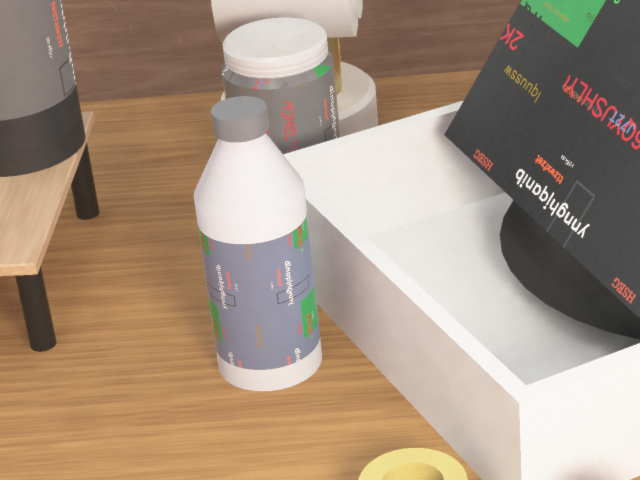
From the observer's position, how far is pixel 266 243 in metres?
0.879

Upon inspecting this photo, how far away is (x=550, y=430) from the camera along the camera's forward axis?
79.2 cm

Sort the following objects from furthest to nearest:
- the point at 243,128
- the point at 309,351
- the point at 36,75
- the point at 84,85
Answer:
1. the point at 84,85
2. the point at 36,75
3. the point at 309,351
4. the point at 243,128

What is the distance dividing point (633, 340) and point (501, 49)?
19.9 centimetres

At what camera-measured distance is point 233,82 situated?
3.463ft

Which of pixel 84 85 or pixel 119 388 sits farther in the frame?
pixel 84 85

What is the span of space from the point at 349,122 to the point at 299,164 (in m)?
0.153

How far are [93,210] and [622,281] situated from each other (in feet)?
1.325

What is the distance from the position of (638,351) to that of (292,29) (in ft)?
1.241

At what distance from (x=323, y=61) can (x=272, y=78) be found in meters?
0.040

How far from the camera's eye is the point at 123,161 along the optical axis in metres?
1.192

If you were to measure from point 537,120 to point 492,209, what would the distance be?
13.1cm

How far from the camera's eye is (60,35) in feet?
3.347

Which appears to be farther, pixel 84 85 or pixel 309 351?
pixel 84 85

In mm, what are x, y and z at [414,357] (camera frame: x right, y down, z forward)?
(52, 64, 880)

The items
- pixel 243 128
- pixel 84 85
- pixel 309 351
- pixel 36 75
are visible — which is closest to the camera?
pixel 243 128

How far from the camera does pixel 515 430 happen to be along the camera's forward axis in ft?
2.583

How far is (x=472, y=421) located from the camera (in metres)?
0.833

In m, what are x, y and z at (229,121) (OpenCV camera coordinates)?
(-0.048, -0.063, 0.858)

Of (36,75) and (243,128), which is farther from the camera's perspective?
(36,75)

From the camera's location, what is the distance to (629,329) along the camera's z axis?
915 mm

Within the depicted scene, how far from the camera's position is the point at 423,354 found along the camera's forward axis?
0.867m

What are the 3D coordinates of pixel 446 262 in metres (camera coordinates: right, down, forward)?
(0.080, 0.014, 1.025)
